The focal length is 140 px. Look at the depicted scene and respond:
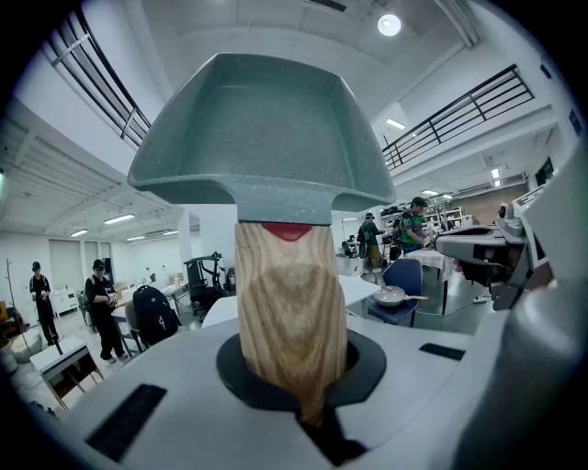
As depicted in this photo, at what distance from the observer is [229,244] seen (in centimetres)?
384.1

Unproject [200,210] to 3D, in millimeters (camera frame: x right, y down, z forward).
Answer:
(-2890, -813, 3826)

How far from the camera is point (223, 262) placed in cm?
374.2

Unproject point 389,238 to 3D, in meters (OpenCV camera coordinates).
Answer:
(2.709, 0.046, 3.470)

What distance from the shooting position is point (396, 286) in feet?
3.896

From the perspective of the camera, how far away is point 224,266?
3731mm

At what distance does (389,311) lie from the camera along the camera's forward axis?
101.5 cm

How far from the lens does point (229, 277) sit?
11.281ft

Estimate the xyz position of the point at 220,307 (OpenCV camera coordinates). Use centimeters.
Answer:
(-52.3, 51.8, 87.2)

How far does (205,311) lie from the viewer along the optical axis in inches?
83.00

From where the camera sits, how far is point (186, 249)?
295.1 centimetres

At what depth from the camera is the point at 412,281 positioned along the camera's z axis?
3.592 feet
